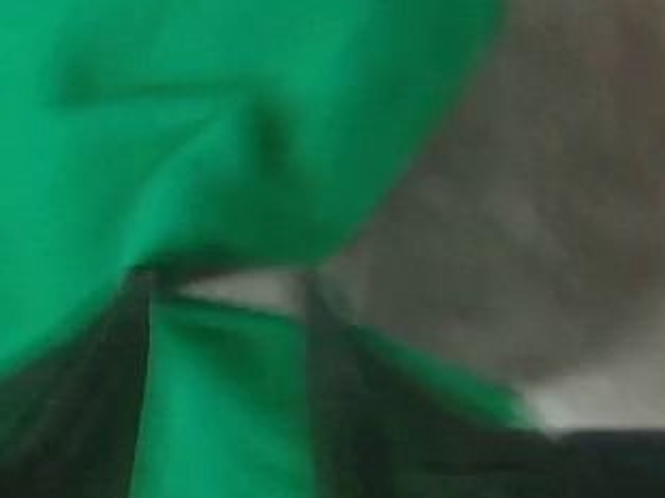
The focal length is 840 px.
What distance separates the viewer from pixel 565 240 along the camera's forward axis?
341 mm

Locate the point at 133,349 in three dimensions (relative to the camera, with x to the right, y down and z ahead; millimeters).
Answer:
(-27, 13, 112)

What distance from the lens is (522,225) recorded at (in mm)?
349

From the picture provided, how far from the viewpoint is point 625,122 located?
327 millimetres

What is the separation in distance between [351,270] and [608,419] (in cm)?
12.2

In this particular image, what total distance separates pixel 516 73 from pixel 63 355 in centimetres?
28.1

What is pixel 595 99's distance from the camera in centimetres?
33.2

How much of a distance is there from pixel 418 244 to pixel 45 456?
1.005 ft

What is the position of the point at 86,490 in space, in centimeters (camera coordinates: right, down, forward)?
(-2.5, 2.4, 8.4)

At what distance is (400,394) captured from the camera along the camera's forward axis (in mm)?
92

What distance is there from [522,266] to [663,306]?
0.054 meters

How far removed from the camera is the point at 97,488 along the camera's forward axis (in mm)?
89

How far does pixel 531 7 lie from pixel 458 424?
0.289 meters

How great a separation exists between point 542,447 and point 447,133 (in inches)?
13.12

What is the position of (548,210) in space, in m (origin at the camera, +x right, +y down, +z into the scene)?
(0.085, -0.016, 0.343)

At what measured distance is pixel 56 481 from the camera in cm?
7.2

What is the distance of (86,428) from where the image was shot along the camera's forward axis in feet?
0.275

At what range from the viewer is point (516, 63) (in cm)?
34.6
